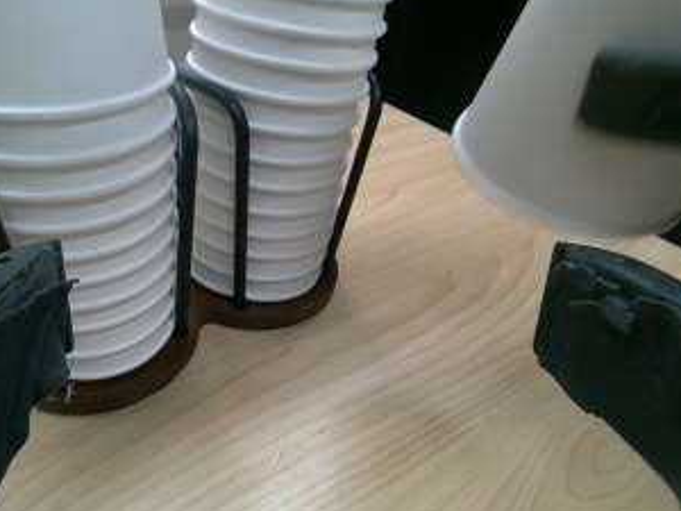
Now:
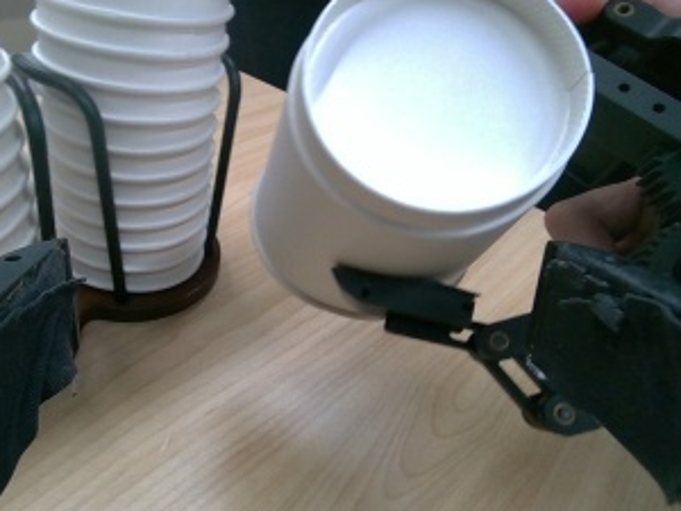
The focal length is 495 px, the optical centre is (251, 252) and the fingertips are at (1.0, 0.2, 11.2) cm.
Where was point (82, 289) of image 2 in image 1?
[201, 293]
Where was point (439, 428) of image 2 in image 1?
[575, 488]
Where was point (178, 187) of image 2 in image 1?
[308, 200]
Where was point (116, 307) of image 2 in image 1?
[234, 313]
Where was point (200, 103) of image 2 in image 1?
[341, 118]
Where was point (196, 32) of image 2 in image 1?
[347, 46]
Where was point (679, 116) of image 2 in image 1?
out of view
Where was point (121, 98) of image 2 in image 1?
[268, 108]
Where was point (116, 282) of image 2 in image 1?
[237, 289]
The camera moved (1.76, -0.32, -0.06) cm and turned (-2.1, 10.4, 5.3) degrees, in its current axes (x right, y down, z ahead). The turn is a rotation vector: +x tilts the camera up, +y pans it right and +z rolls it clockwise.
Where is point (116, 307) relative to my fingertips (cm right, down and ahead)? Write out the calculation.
In image 1: (234, 313)
Lens distortion: small
Without the rotation = (234, 313) rotated by (2.1, -10.4, -5.3) degrees = (148, 301)
Disparity in x = 148 - 116 = 32 px
Pixels from centre = 148 - 251 = -103 px
Depth = (focal length * move right - pixels from centre * move ahead) / disparity = (495 * 1.76 - (-103) * (-0.06)) / 32 = (871.2 - 6.18) / 32 = 865.02 / 32 = 27.0 cm
Right of the camera = (x - centre x) * depth / focal length = (116 - 251) * 27.0 / 495 = -7.4 cm
Down from the camera = (y - centre y) * depth / focal length = (307 - 252) * 27.0 / 495 = 3.0 cm
From the fingertips = (right, down, depth) - fingertips = (-7.4, 3.0, 27.0) - (1.0, 0.2, 11.2) = (-8.4, 2.8, 15.8) cm
If I closed now, would that point be between the fingertips? no
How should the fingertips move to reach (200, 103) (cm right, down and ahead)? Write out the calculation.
In image 1: (341, 118)
Lens distortion: small
Without the rotation = (341, 118) rotated by (2.1, -10.4, -5.3) degrees = (237, 97)
Disparity in x = 237 - 200 = 37 px
Pixels from centre = 237 - 251 = -14 px
Depth = (focal length * move right - pixels from centre * move ahead) / disparity = (495 * 1.76 - (-14) * (-0.06)) / 37 = (871.2 - 0.84) / 37 = 870.36 / 37 = 23.5 cm
Right of the camera = (x - centre x) * depth / focal length = (200 - 251) * 23.5 / 495 = -2.4 cm
Down from the camera = (y - centre y) * depth / focal length = (103 - 252) * 23.5 / 495 = -7.1 cm
From the fingertips = (right, down, depth) - fingertips = (-2.4, -7.1, 23.5) - (1.0, 0.2, 11.2) = (-3.4, -7.3, 12.3) cm
If I closed now, would that point be between the fingertips? no
